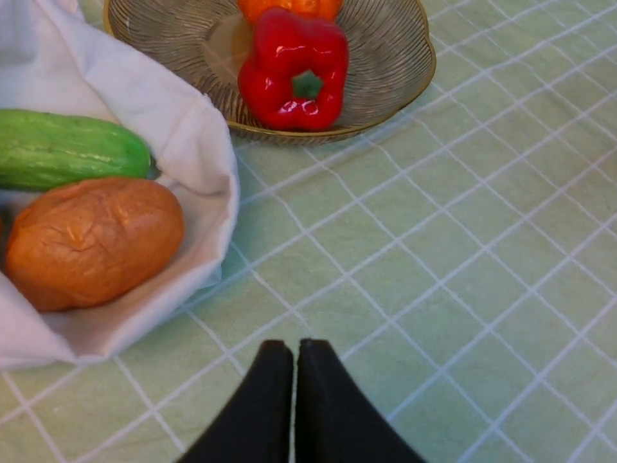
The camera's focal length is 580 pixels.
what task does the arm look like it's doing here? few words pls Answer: probably sorting or moving toy food
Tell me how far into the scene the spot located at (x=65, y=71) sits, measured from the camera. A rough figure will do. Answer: 339 mm
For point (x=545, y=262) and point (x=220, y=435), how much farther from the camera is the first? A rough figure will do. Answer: 334 mm
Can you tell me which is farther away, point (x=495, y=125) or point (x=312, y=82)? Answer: point (x=495, y=125)
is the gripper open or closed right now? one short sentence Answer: The gripper looks closed or nearly closed.
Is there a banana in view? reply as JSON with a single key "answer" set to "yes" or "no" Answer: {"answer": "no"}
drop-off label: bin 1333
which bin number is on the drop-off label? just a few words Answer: bin 1333
